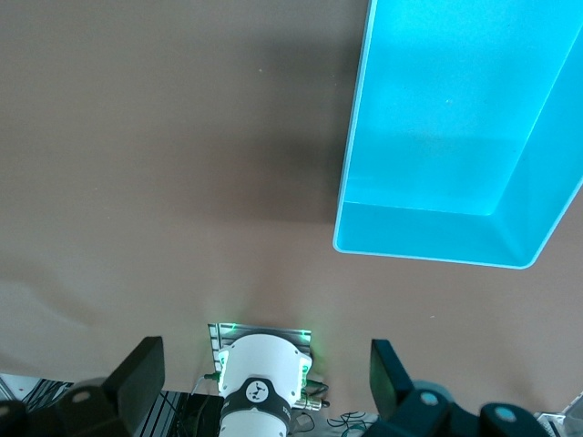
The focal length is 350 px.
Are my fingertips within 800 mm of the turquoise bin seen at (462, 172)?
Answer:
yes
